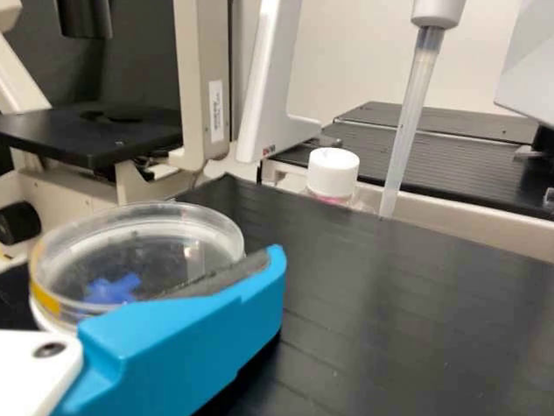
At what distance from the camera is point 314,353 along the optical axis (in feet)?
0.412

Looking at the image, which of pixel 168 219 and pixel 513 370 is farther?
pixel 168 219

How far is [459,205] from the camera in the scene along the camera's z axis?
25.6cm

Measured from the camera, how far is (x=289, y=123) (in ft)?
1.018

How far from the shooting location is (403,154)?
0.793ft

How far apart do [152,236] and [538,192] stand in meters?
0.246

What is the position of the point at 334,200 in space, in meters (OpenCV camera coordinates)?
(0.036, -0.004, 0.249)

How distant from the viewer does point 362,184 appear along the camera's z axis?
0.911 feet

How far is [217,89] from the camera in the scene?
10.45 inches

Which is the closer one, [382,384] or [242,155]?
[382,384]

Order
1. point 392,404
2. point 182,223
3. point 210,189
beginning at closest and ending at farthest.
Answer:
point 392,404 → point 182,223 → point 210,189

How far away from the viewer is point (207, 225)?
17.8cm

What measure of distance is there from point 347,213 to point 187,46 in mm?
142

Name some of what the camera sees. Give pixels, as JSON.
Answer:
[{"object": "small blue cross", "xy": [113, 290]}, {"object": "dish", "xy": [140, 249]}]

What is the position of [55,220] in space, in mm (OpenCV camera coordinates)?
(-164, 9, 293)

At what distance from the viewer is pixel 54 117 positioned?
30.7 cm

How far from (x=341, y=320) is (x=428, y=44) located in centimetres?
16.7

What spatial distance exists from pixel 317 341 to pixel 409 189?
17.1cm
